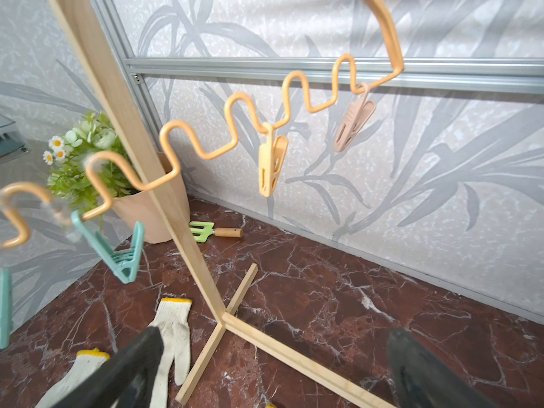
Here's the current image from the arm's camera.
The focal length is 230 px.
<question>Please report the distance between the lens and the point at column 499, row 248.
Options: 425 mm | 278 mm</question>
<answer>425 mm</answer>
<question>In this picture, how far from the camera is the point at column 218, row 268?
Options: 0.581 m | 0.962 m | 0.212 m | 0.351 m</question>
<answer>0.581 m</answer>
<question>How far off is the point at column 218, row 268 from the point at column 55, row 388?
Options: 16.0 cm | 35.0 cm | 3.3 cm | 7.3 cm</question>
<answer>35.0 cm</answer>
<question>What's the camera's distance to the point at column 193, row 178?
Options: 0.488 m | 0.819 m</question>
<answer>0.819 m</answer>
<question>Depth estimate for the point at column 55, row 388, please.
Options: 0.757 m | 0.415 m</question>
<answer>0.415 m</answer>
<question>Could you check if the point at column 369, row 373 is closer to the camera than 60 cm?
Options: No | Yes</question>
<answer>Yes</answer>
